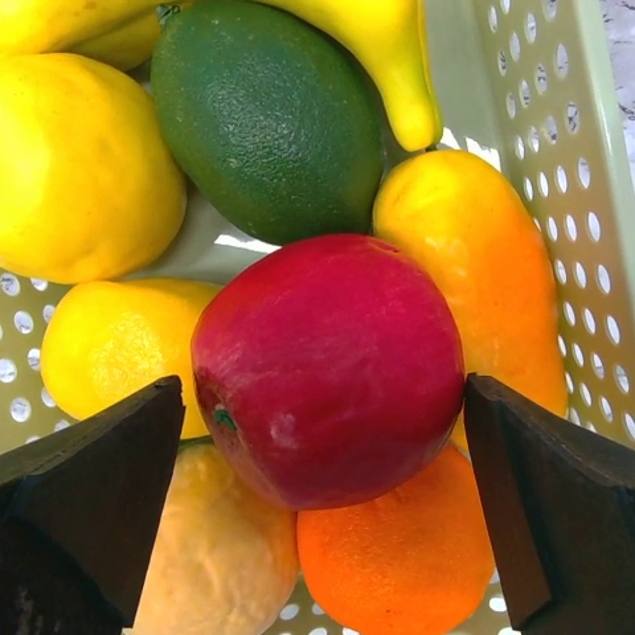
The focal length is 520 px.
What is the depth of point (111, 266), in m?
0.174
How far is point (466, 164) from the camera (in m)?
0.163
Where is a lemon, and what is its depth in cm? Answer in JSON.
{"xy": [54, 172], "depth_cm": 14.9}
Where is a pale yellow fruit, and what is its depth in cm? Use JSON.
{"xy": [222, 574], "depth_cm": 16.8}
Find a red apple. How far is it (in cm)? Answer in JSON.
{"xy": [328, 351], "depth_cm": 11.9}
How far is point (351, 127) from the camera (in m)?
0.157
